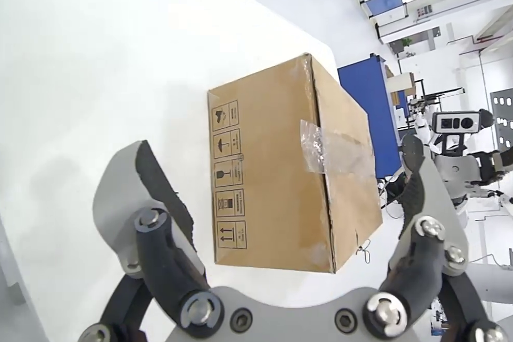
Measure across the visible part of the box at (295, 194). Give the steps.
Physical size ≈ 23.8 cm
Edges: (290, 60), (299, 270)
Size in pixels = sqrt((299 - 290)^2 + (270 - 60)^2) = 210 px
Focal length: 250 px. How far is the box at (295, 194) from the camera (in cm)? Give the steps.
Distance from the camera = focal length * physical size / size in pixels = 250 * 23.8 / 210 = 28.3 cm
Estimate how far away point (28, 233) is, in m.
0.16
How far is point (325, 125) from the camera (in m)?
0.29
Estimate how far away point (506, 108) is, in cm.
594.3
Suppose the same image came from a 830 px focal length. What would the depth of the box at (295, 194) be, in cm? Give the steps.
Distance from the camera = focal length * physical size / size in pixels = 830 * 23.8 / 210 = 94.1 cm
